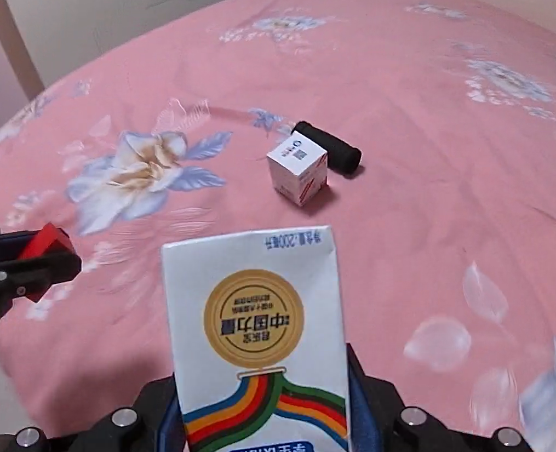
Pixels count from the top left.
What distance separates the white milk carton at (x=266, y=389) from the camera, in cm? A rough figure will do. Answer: It's 8 cm away.
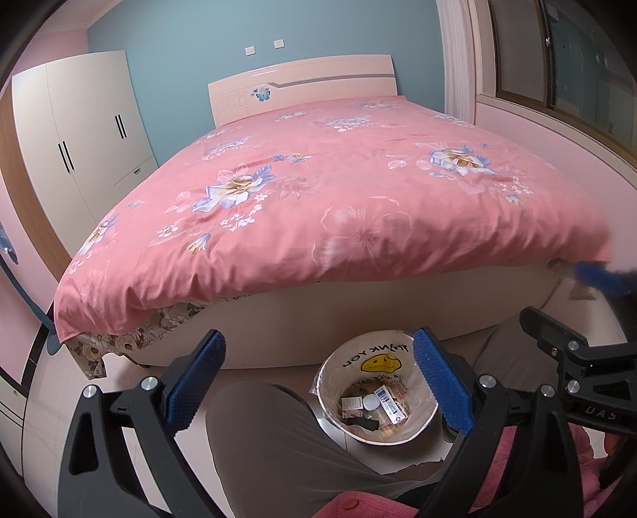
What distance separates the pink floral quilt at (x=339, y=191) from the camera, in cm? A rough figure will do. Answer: It's 42 cm away.
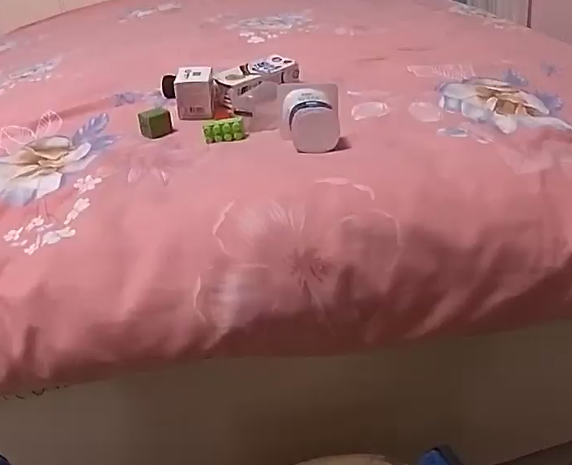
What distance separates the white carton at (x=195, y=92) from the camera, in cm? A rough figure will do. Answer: It's 60 cm away.
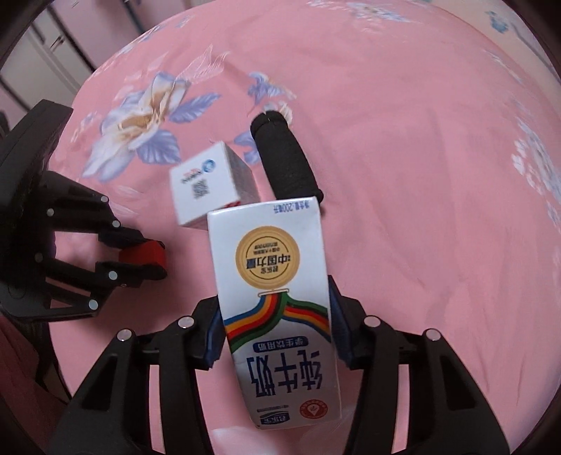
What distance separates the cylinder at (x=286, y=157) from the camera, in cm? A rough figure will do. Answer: It's 15 cm away.
